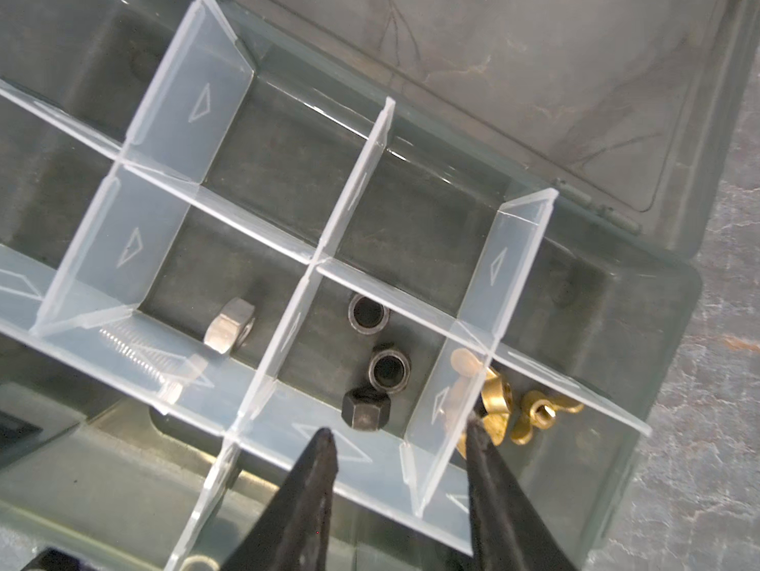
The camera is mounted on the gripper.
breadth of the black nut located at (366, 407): 0.02 m
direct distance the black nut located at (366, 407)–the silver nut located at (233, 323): 0.07 m
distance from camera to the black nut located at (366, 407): 0.16 m
